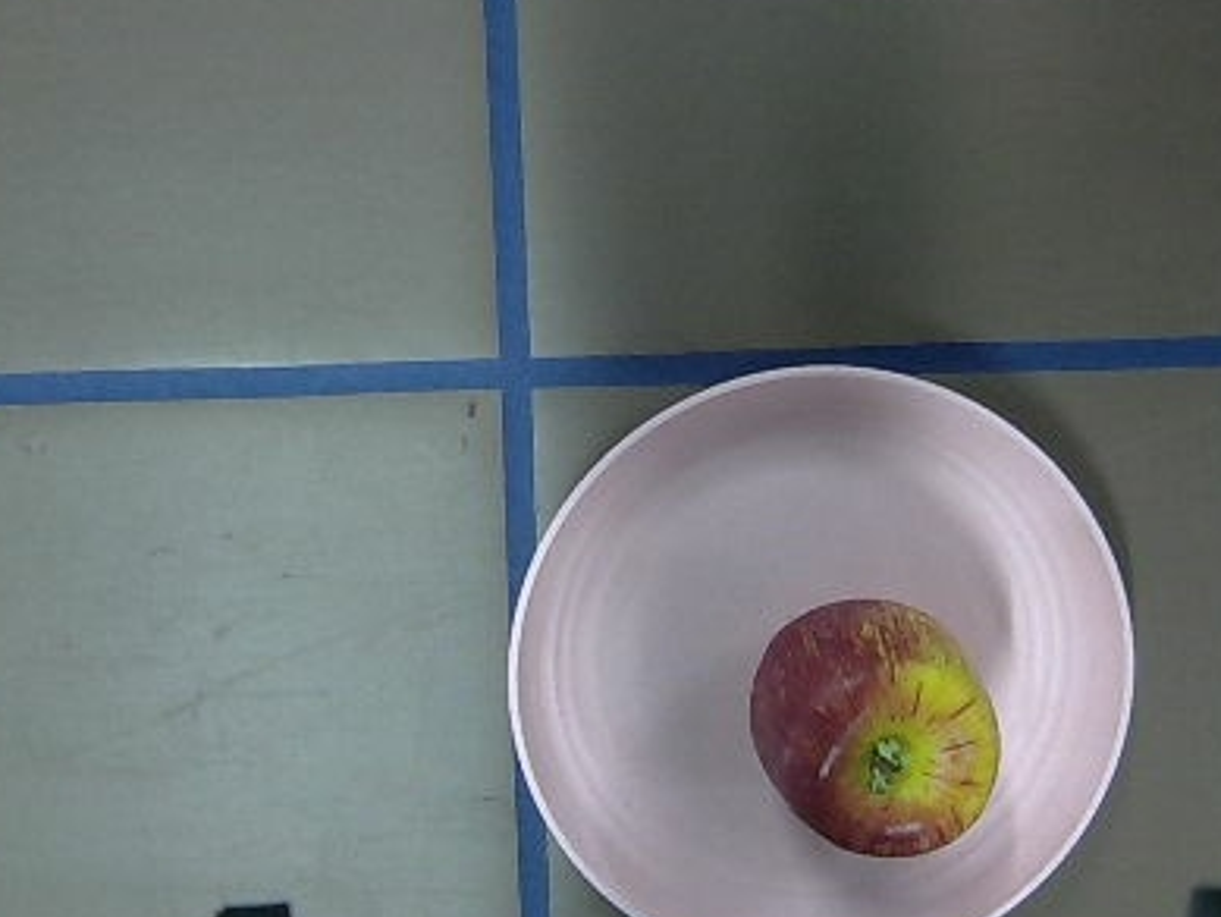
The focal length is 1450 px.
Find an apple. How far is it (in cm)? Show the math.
Location: (871, 705)
Edges: (816, 611), (934, 847)
Span in pixels = sqrt((934 - 816)**2 + (847 - 611)**2) = 264 px
Actual span ~ 7.5 cm
Distance = focal length * actual span / span in pixels = 1450 * 7.5 / 264 = 41.2 cm
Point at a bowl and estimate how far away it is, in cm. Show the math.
Location: (786, 491)
Edges: (510, 670), (1131, 670)
Span in pixels = 1131 - 510 = 621 px
Actual span ~ 19.8 cm
Distance = focal length * actual span / span in pixels = 1450 * 19.8 / 621 = 46.2 cm
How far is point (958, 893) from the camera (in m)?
0.476
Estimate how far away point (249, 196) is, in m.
0.461
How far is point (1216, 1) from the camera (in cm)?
45.9
